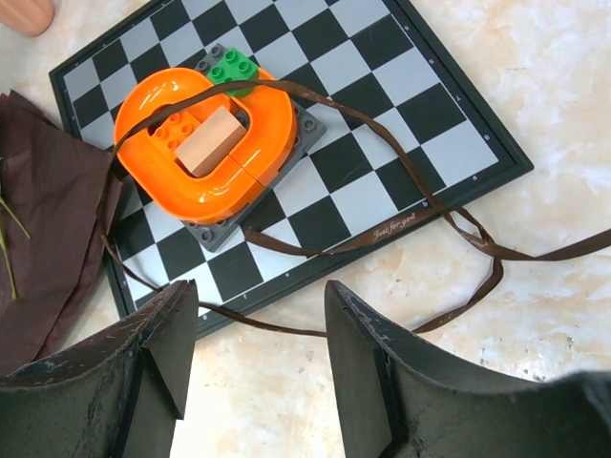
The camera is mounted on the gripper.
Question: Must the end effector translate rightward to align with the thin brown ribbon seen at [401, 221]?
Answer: Yes.

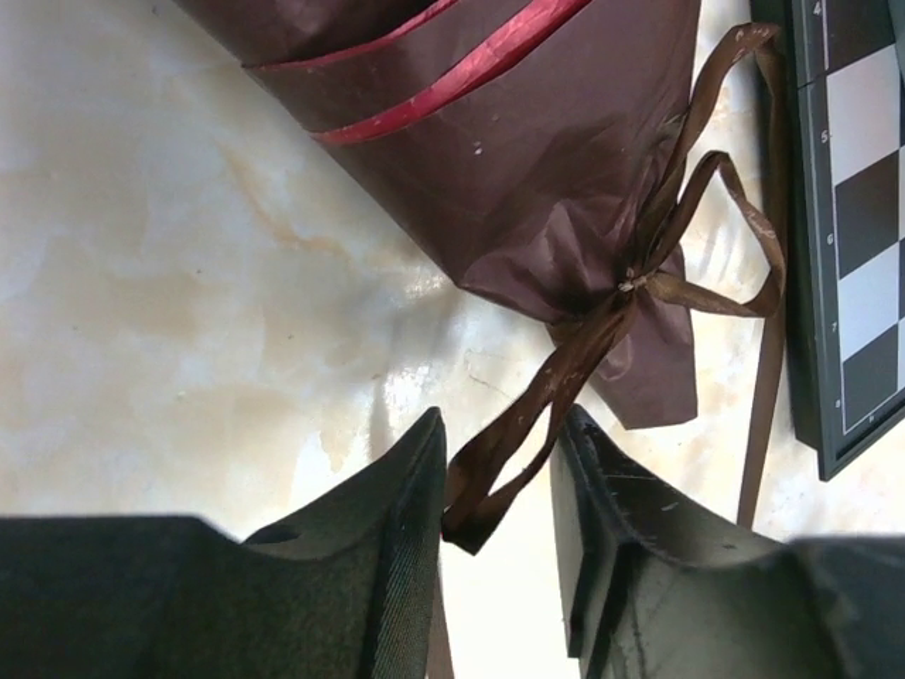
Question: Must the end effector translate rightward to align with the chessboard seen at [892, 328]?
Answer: Yes.

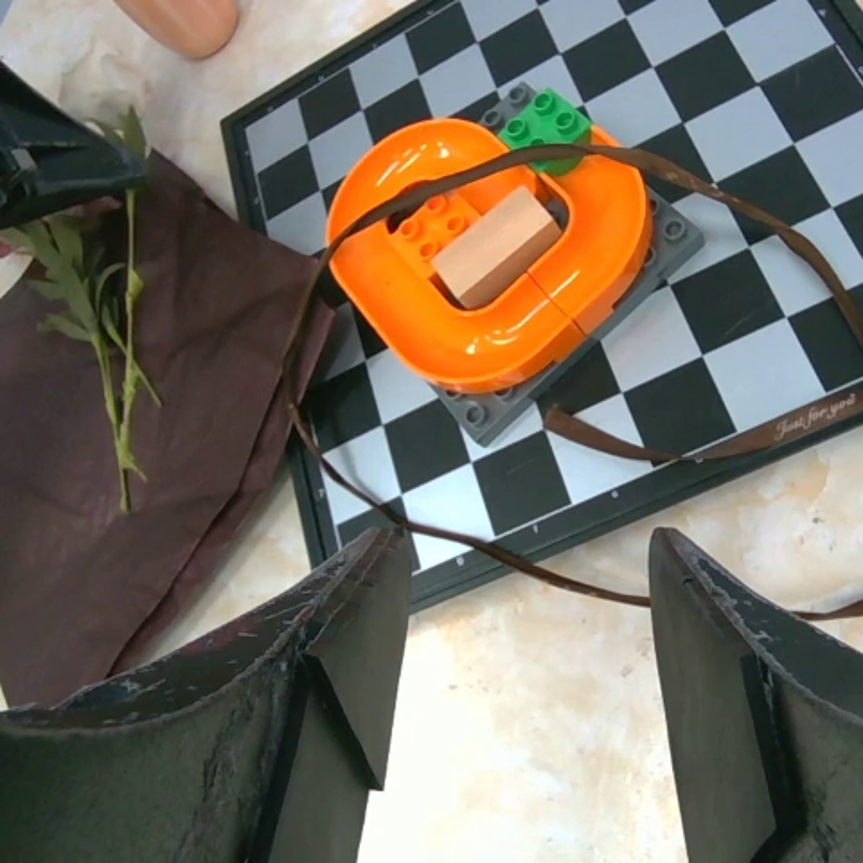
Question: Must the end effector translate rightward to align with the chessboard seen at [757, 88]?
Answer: Yes.

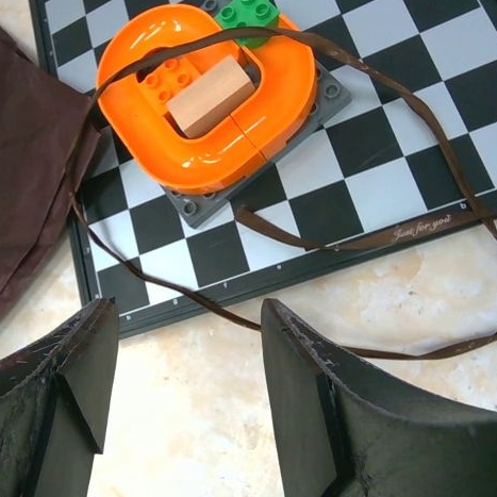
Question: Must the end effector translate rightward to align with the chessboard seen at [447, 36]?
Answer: Yes.

